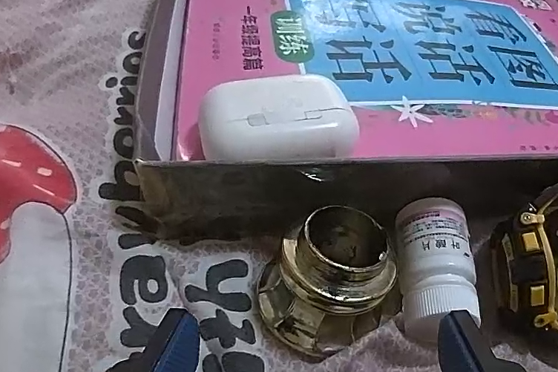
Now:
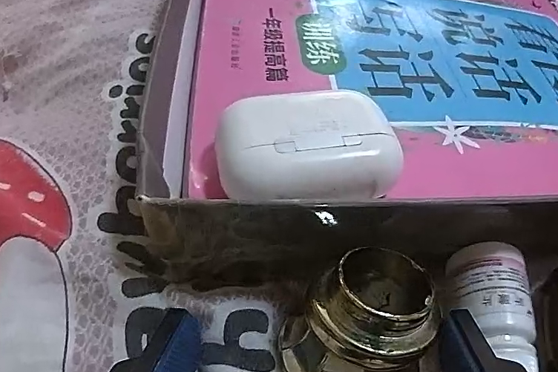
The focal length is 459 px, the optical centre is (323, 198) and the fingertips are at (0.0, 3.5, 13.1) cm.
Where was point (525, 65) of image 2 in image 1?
[481, 50]
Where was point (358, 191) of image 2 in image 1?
[319, 155]
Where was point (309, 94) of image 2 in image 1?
[279, 78]
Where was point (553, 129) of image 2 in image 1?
[504, 106]
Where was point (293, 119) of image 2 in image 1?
[264, 98]
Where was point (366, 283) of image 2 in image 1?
[334, 238]
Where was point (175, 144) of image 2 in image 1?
[164, 122]
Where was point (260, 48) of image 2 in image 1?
[238, 42]
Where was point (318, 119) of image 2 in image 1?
[286, 98]
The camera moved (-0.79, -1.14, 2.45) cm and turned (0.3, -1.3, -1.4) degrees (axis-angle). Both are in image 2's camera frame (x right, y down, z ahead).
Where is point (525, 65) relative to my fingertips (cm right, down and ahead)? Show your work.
Match in image 1: (481, 50)
Lens distortion: too large to triangulate
Estimated depth ~ 22.0 cm
Right of the camera ~ 10.8 cm
Down from the camera ~ -7.1 cm
From the fingertips = (right, down, depth) - fingertips = (10.8, -7.1, 22.0) - (0.0, 3.5, 13.1) = (10.8, -10.6, 8.9) cm
If I closed now, would that point be between the fingertips? no
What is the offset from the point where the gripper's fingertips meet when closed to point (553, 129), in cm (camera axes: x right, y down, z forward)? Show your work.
Match in image 1: (504, 106)
Lens distortion: too large to triangulate
Estimated depth ~ 19.1 cm
Right of the camera ~ 10.6 cm
Down from the camera ~ -3.2 cm
From the fingertips = (right, down, depth) - fingertips = (10.6, -3.2, 19.1) - (0.0, 3.5, 13.1) = (10.6, -6.7, 6.0) cm
If I closed now, would that point be between the fingertips? no
